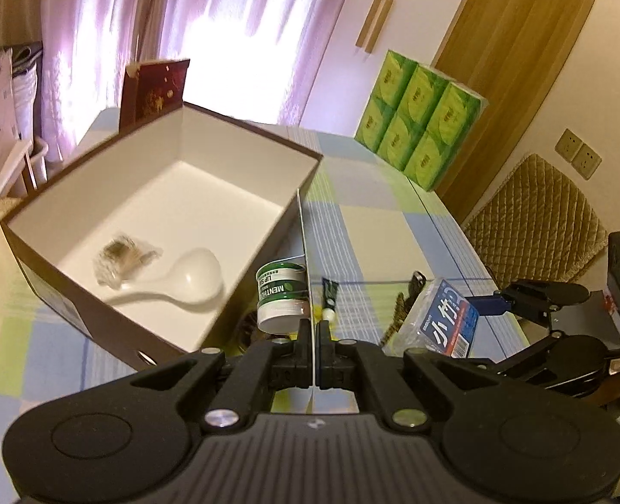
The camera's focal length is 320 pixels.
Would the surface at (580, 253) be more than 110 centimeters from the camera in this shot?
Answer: no
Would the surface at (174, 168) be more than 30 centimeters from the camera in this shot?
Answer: yes
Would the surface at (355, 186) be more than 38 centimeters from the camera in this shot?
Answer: yes
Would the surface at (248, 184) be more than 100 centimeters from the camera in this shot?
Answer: no
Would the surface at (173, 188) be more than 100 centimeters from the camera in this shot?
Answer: no
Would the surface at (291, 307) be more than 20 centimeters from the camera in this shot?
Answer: no
